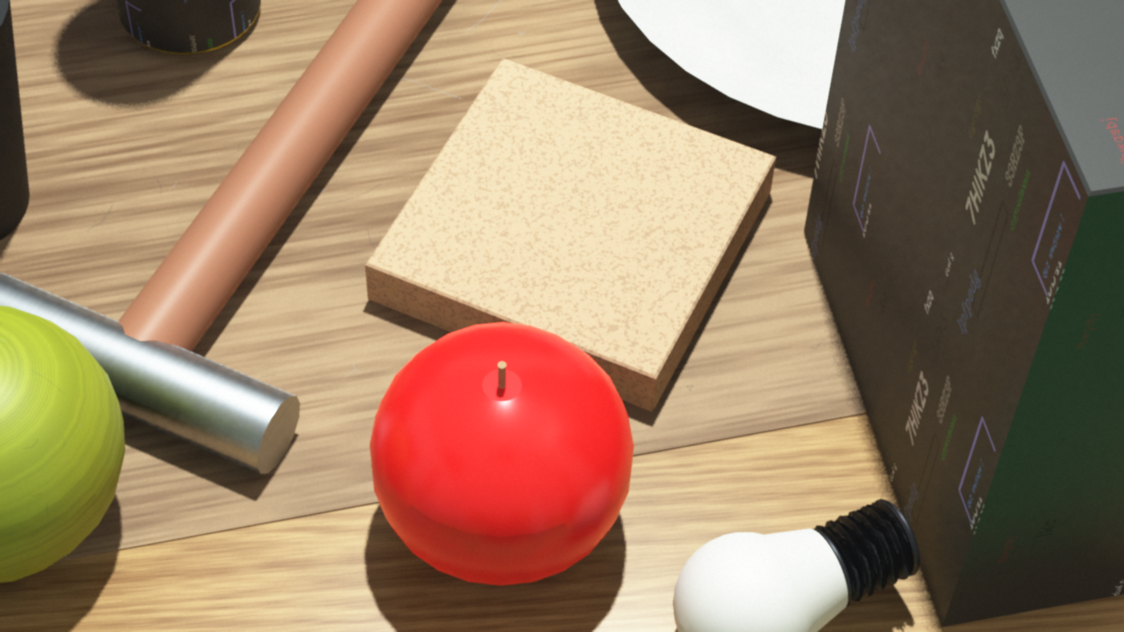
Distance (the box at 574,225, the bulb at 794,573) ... 15.7 cm
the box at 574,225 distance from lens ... 73.6 cm
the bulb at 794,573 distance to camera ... 63.9 cm
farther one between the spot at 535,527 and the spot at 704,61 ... The spot at 704,61
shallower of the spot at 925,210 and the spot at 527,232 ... The spot at 925,210
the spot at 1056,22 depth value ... 53.6 cm
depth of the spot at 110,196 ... 76.5 cm
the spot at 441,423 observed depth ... 62.9 cm
